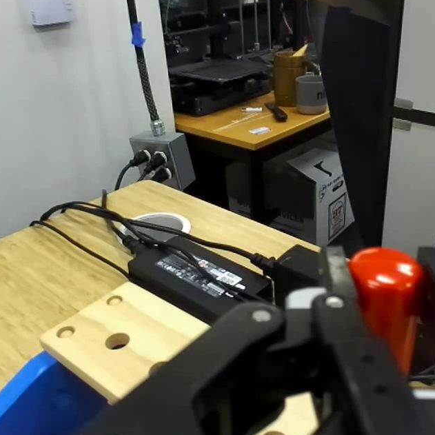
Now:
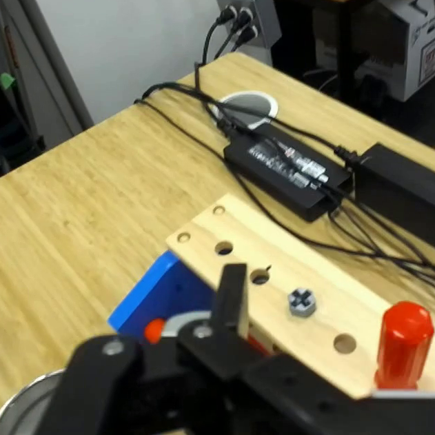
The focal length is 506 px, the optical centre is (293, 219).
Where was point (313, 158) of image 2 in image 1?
[228, 268]
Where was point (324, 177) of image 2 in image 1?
[241, 285]
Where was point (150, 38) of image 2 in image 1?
[58, 181]
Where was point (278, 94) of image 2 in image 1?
[190, 215]
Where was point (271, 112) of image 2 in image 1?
[184, 230]
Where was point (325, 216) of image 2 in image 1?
hidden
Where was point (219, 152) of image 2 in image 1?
[123, 267]
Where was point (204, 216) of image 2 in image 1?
[95, 307]
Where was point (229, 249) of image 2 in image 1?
[124, 343]
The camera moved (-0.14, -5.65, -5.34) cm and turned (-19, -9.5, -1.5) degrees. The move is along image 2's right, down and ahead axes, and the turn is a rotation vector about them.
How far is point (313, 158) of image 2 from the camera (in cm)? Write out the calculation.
Match in image 1: (228, 268)
Lens distortion: small
Without the rotation = (228, 268) rotated by (19, 9.5, 1.5) degrees = (313, 97)
Disparity in y = 97 − 158 = -61 px
Pixels from centre = 97 − 219 = -122 px
Depth = (focal length × move down − pixels from centre × move ahead) / disparity = (506 × (-5.65) − (-122) × (-5.34)) / (-61) = (-2858.9 − 651.48) / (-61) = -3510.38 / (-61) = 57.5 cm
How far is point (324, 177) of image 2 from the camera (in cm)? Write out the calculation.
Match in image 1: (241, 285)
Lens distortion: small
Without the rotation = (241, 285) rotated by (19, 9.5, 1.5) degrees = (326, 115)
Disparity in y = 115 − 177 = -62 px
Pixels from centre = 115 − 219 = -104 px
Depth = (focal length × move down − pixels from centre × move ahead) / disparity = (506 × (-5.65) − (-104) × (-5.34)) / (-62) = (-2858.9 − 555.36) / (-62) = -3414.26 / (-62) = 55.1 cm
